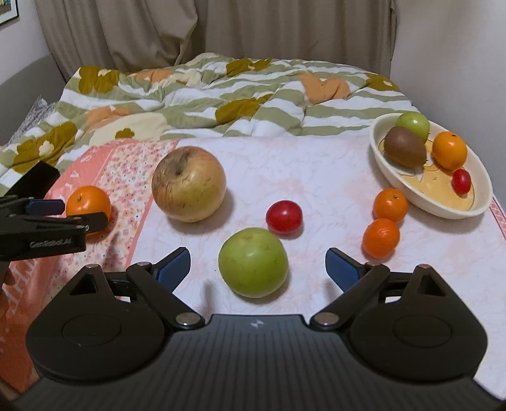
[request] Looking at the green apple at (252, 259), how wide is it?
[reply] 4.9 centimetres or so.
[request] What's the distance to the green apple at (252, 259) from the camera position?
[reply] That's 15.7 centimetres.
[request] Not the pixel distance, the real one: how far is the green apple at (252, 259) from the bowl at (389, 171)?
[reply] They're about 17.2 centimetres apart.
[request] How far does the bowl lie from the point of view of this shot?
[reply] The camera is 22.2 centimetres from the bowl.
[request] Depth of the brown fruit at (404, 147) from the viewer?
[reply] Around 24.4 centimetres.
